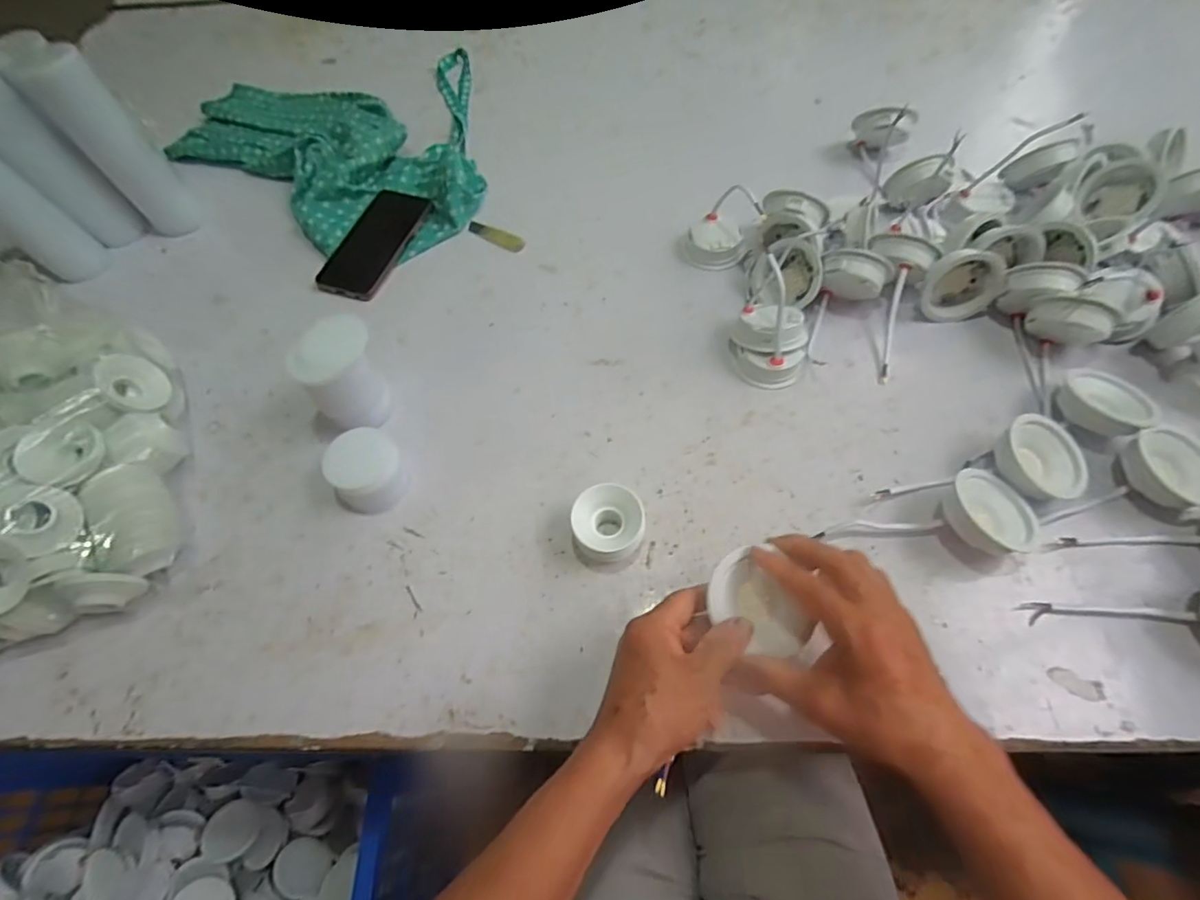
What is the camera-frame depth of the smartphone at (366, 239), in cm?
65.6
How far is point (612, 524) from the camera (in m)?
0.43
